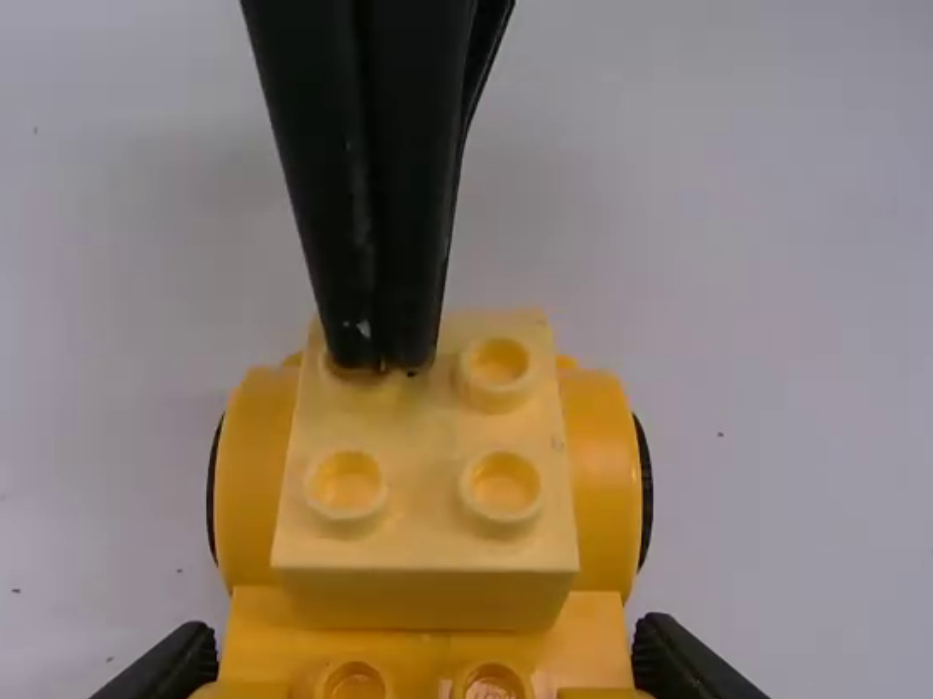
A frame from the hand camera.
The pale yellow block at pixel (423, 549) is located four centimetres from the end effector's fingertips.
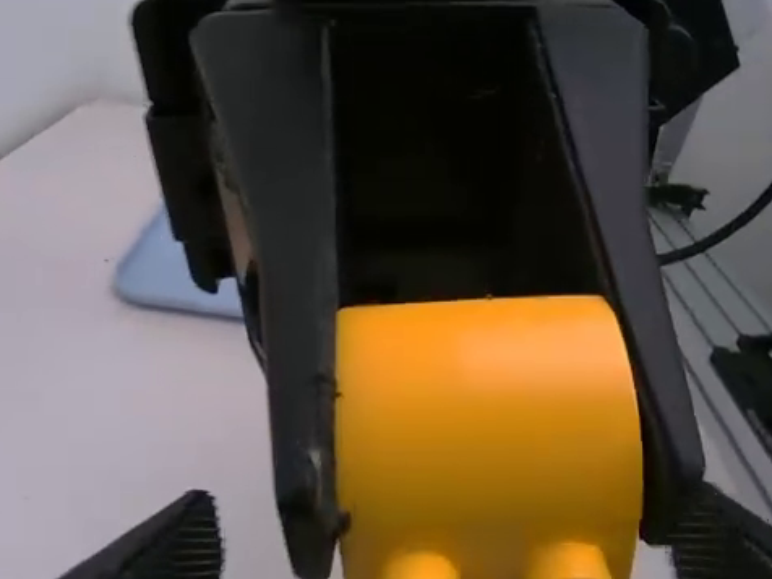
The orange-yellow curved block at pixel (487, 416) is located four centimetres from the end effector's fingertips.
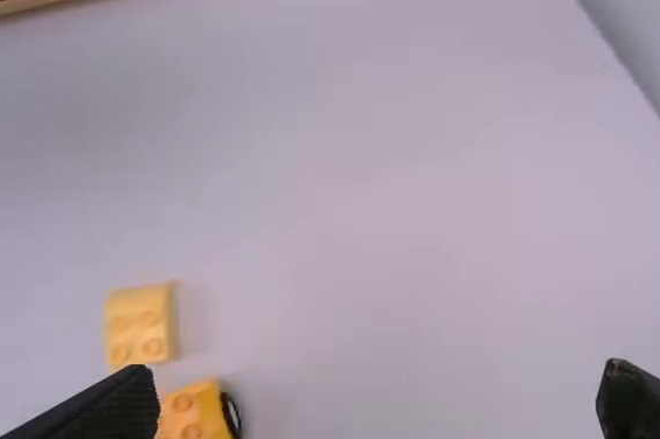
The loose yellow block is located twenty centimetres from the end effector's fingertips.
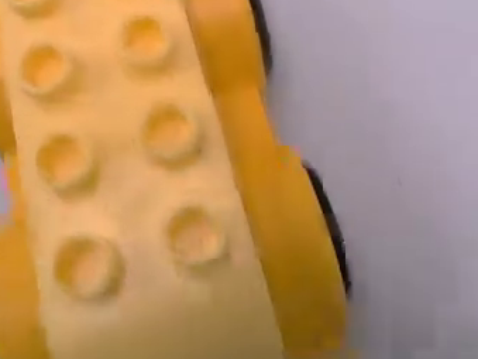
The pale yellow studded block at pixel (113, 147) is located four centimetres from the end effector's fingertips.
